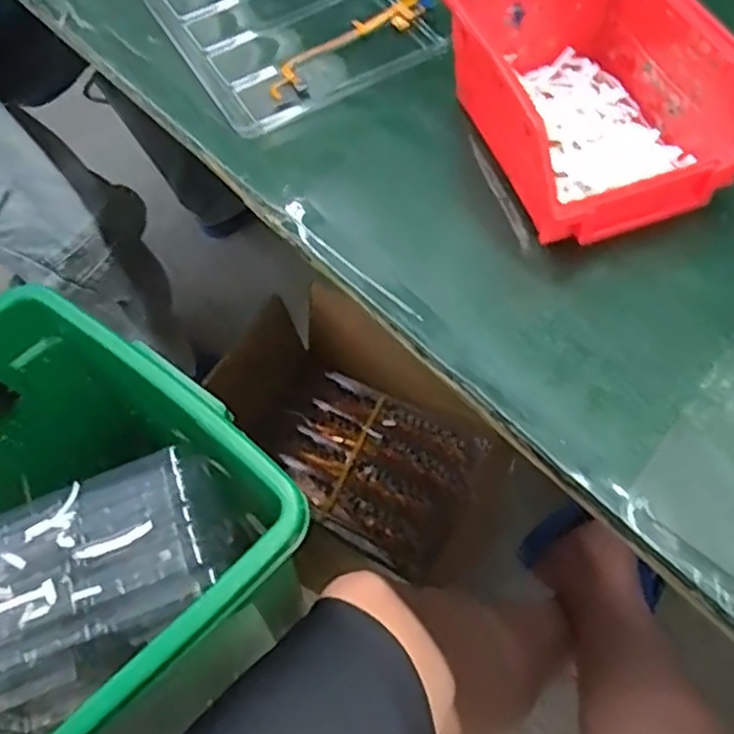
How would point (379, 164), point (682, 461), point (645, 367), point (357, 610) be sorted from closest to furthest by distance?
point (682, 461) < point (645, 367) < point (379, 164) < point (357, 610)

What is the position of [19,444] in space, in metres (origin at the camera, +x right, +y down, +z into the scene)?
(-0.306, 0.067, 0.627)

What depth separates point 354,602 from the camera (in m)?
0.536

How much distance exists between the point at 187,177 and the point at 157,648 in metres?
0.987

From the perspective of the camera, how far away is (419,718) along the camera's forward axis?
0.483 meters

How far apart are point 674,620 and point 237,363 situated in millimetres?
660

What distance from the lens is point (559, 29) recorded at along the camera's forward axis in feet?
1.283

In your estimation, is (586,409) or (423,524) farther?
(423,524)

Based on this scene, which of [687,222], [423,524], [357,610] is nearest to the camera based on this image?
[687,222]

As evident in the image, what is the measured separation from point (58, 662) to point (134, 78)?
0.407 meters

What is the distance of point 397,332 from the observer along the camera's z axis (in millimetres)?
334

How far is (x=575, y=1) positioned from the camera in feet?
1.250

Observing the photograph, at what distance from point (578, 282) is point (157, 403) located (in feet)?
1.531

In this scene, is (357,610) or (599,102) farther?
(357,610)

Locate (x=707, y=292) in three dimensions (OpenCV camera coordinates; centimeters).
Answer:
(15.9, -3.5, 32.4)

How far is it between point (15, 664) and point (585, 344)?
393 millimetres

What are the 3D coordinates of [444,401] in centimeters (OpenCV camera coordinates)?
(10.8, 4.7, 97.9)

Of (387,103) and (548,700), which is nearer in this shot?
(387,103)

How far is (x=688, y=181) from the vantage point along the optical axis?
0.324m

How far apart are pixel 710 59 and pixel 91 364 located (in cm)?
52.0

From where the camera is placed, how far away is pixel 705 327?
12.42 inches

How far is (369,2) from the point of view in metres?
0.460

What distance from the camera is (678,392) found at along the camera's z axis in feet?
0.985
